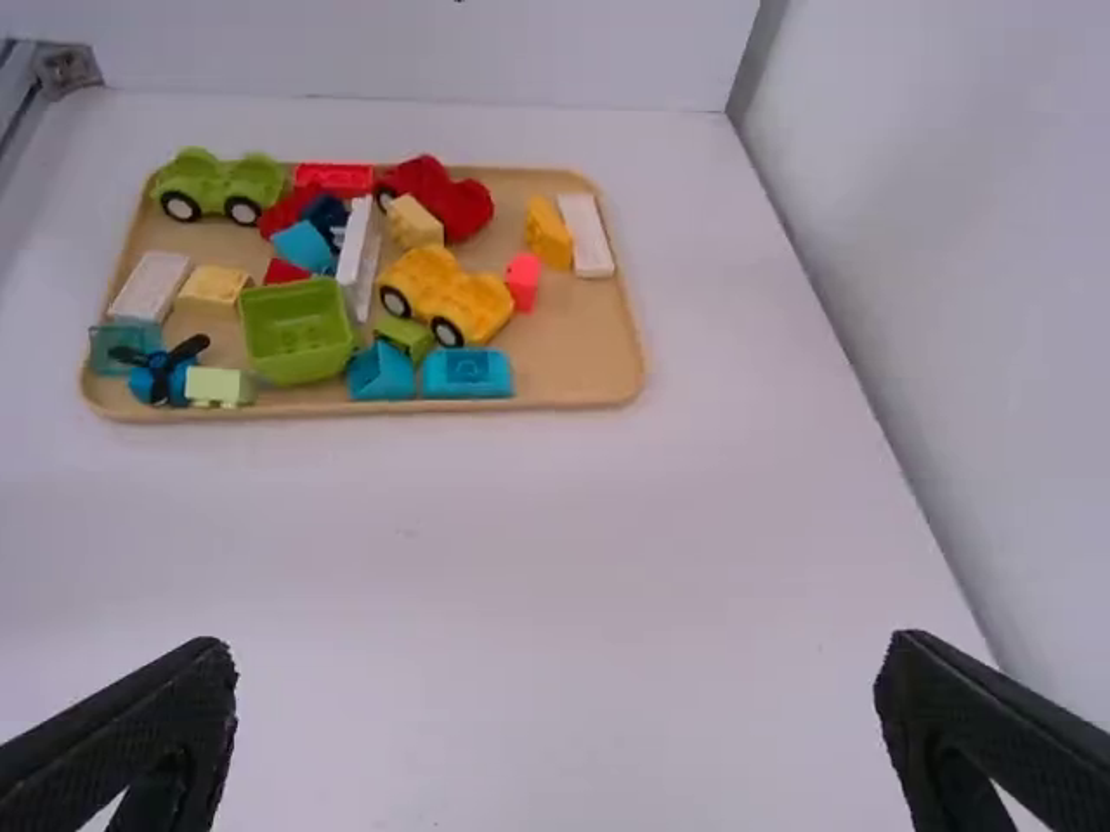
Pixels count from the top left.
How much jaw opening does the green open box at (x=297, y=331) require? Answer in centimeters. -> 7 cm
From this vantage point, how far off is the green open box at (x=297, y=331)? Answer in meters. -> 0.47 m
